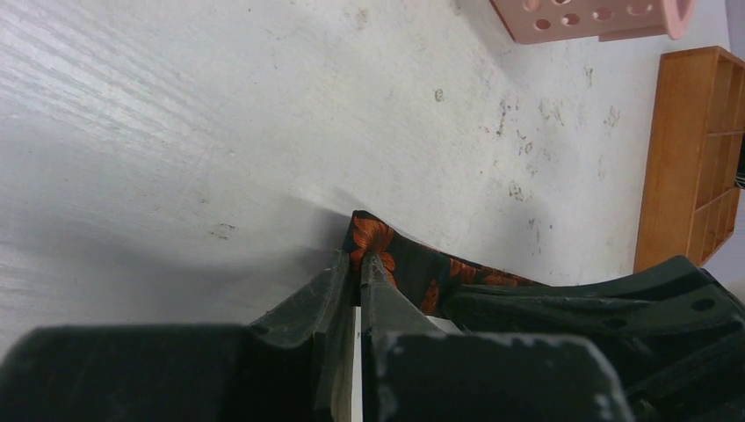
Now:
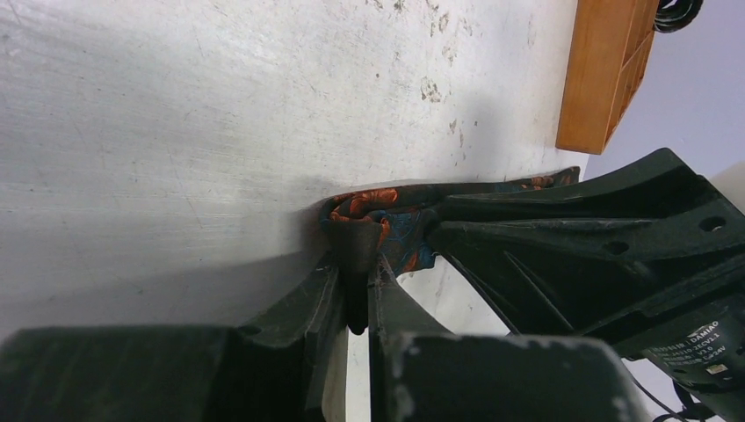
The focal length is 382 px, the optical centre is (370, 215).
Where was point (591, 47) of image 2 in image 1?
[663, 190]
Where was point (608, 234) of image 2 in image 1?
moved
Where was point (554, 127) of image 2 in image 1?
[631, 255]
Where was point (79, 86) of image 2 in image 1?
[347, 142]
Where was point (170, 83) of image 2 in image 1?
[379, 149]
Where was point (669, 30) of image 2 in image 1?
out of view
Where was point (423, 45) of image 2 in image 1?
[513, 159]
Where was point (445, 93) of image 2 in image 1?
[527, 196]
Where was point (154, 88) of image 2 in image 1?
[372, 150]
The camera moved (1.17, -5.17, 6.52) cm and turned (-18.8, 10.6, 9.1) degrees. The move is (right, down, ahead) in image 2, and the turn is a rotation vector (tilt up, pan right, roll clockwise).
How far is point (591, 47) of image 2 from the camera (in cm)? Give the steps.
Same point in image 1: (663, 190)
Lens distortion: small
Without the rotation = (663, 190) rotated by (18.8, -10.6, -9.1) degrees = (568, 26)
Disparity in x = 568 - 591 = -23 px
Pixels from centre = 568 - 370 = 198 px
Depth = (focal length * move right - pixels from centre * move ahead) / disparity = (382 * 1.17 - 198 * 6.52) / (-23) = (446.94 - 1290.96) / (-23) = -844.02 / (-23) = 36.7 cm
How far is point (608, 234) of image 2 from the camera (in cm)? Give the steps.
Same point in image 1: it moved, so can't triangulate
Estimated depth ≈ 16.0 cm
